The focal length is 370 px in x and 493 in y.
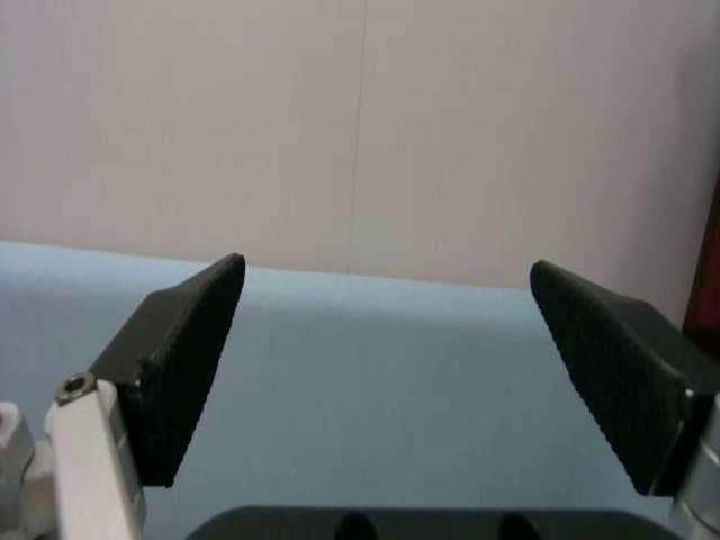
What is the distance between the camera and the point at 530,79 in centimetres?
65.3

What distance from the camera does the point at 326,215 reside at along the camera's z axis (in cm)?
64.8

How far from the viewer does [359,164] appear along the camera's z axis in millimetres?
640

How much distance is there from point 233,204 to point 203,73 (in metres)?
0.162

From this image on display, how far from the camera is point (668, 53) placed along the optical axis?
67.5 cm

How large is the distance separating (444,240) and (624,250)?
0.382 metres

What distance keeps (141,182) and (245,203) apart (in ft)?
0.563

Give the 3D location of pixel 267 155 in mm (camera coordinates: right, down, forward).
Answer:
(-154, -151, 617)

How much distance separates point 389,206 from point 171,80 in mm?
394

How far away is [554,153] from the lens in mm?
687

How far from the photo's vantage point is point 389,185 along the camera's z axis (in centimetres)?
65.3

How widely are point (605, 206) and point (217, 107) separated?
0.734 metres

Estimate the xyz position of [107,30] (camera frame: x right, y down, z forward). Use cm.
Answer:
(-38.9, -28.4, 55.8)

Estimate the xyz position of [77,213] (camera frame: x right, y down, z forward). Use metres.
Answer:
(-0.467, -0.076, 0.598)

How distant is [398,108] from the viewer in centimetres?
63.0

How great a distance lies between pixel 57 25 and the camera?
550 mm

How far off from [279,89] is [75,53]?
1.028 feet

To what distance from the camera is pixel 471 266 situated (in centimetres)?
69.4
